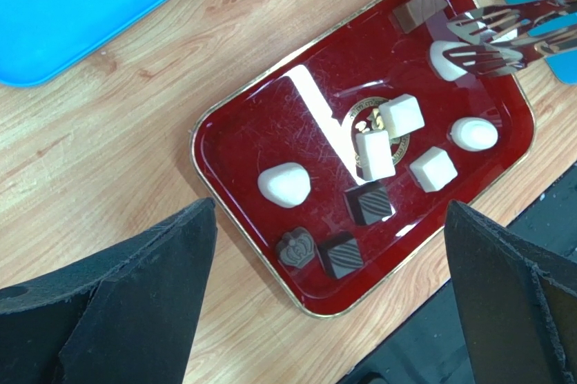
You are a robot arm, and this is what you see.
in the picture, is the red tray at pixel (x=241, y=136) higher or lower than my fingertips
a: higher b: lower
a
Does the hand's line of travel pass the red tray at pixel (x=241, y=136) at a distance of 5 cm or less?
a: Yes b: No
b
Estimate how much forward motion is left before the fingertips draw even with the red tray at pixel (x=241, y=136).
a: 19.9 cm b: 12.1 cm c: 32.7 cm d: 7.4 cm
b
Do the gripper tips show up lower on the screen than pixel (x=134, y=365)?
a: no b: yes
a
